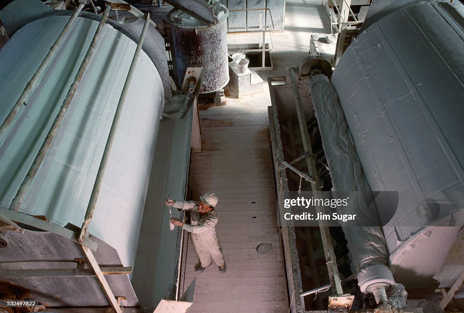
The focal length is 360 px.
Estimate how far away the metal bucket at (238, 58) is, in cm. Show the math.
Opposite edges: (231, 57), (245, 57)
Real size ≈ 29.2 cm
Size in pixels = 245 − 231 = 14 px
Depth = focal length × real size / size in pixels = 360 × 29.2 / 14 = 750.9 cm
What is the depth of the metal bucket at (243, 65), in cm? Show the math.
Opposite edges: (243, 58), (243, 74)
Real size ≈ 32.0 cm
Size in pixels = 74 − 58 = 16 px
Depth = focal length × real size / size in pixels = 360 × 32.0 / 16 = 720.0 cm
